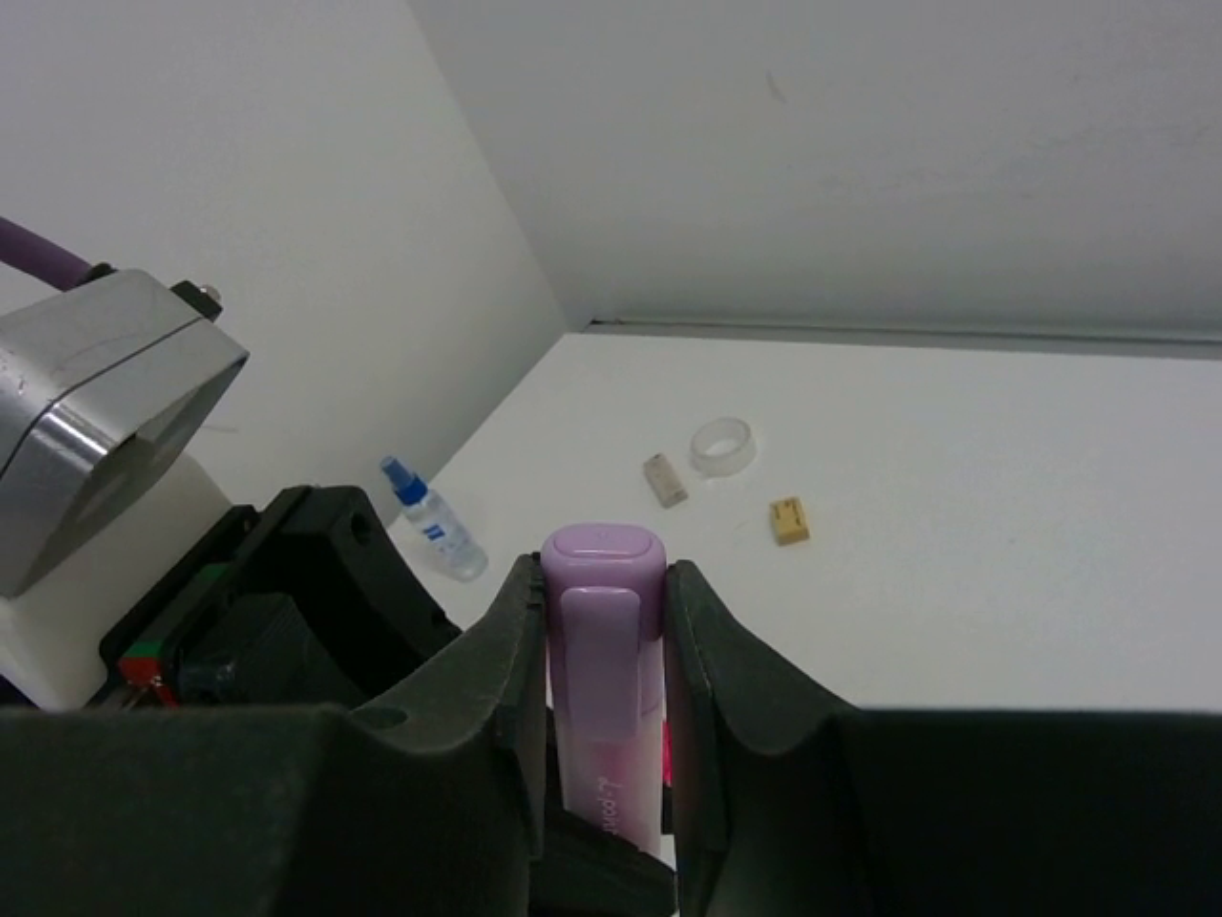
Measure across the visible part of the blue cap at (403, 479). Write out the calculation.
True size ≈ 4.1 cm
Opposite edges: (389, 457), (419, 502)
Size in pixels = √((419 - 389)² + (502 - 457)²) = 54 px
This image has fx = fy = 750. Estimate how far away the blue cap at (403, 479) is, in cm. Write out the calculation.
Distance from the camera = focal length · true size / size in pixels = 750 · 4.1 / 54 = 56.9 cm
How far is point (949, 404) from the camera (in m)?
0.562
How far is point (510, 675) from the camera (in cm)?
9.0
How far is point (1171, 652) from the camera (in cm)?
37.9
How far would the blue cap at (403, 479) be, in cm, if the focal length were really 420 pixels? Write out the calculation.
Distance from the camera = focal length · true size / size in pixels = 420 · 4.1 / 54 = 31.9 cm
